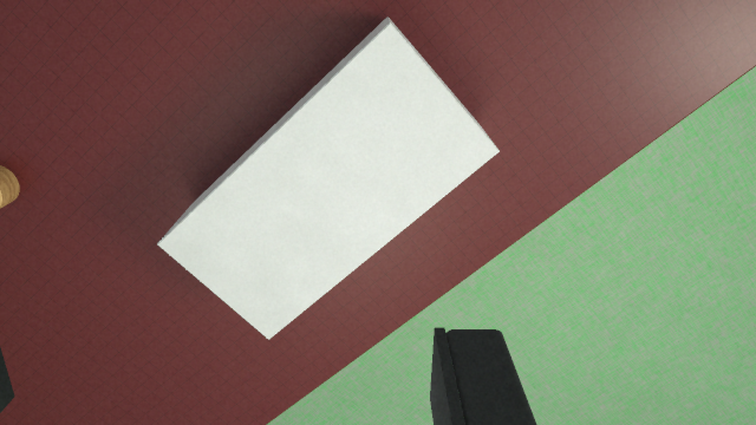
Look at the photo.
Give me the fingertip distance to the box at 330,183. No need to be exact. Close to 27 centimetres.
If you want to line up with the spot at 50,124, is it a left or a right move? Left for the spot at 50,124.
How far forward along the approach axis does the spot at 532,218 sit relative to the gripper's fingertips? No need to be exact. 34 centimetres more.
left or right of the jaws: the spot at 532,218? From what I can see, right.
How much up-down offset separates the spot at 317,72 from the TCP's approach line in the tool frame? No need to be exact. That's 1 centimetre up, gripper frame.
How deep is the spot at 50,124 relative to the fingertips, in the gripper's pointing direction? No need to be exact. Looks like 35 centimetres.
